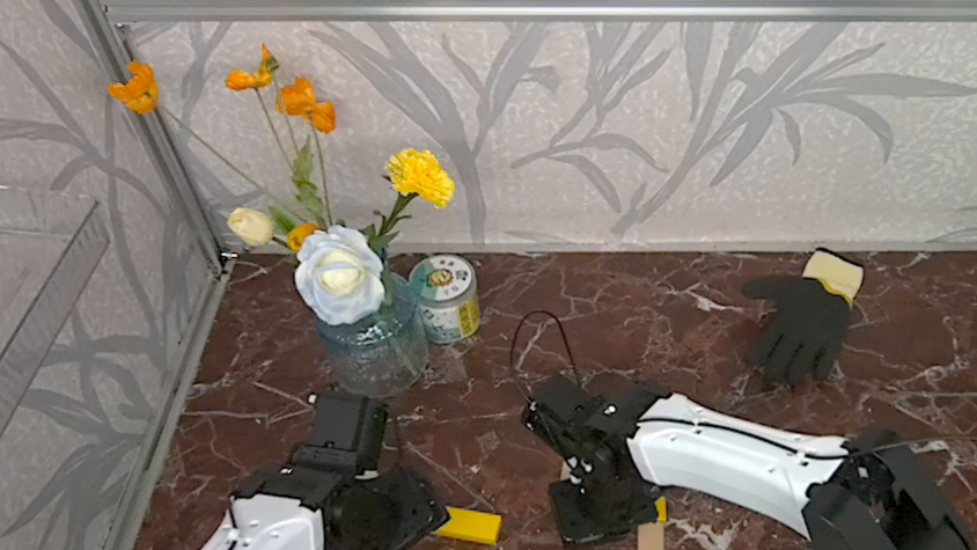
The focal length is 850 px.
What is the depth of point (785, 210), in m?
1.236
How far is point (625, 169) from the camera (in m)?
1.177
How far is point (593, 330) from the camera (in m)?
1.144
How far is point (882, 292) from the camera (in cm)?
119.0
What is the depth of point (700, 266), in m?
1.222
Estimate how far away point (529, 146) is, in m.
1.142
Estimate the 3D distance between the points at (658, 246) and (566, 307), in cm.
18.4
